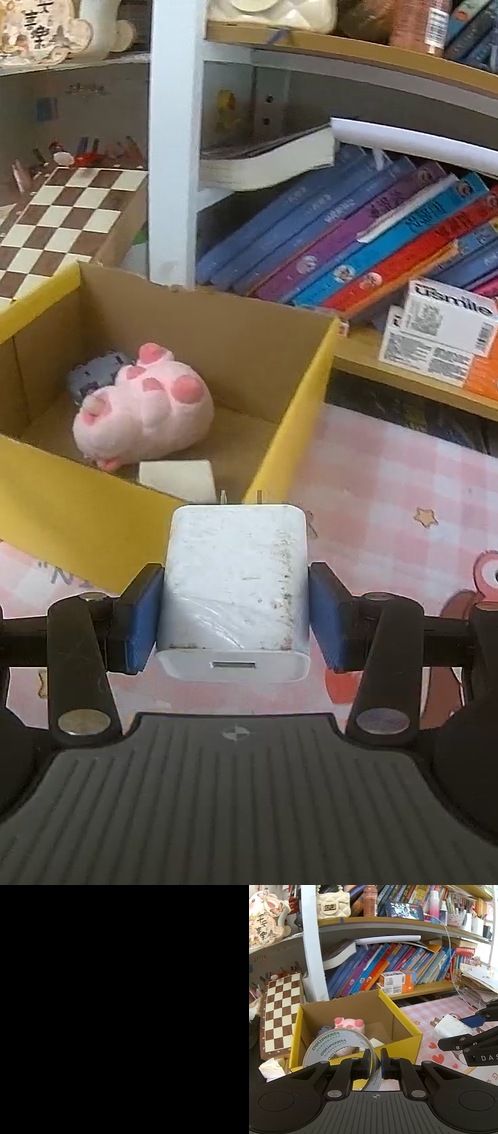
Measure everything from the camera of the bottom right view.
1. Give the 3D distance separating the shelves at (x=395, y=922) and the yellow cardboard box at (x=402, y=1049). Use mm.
388 millimetres.
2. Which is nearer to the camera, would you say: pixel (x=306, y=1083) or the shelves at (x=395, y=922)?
Pixel (x=306, y=1083).
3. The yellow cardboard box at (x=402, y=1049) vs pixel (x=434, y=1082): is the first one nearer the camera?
No.
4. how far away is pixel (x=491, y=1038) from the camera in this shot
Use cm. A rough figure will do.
10 centimetres.
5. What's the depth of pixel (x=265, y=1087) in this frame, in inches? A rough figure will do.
2 inches.
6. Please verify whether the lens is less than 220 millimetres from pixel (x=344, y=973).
No.
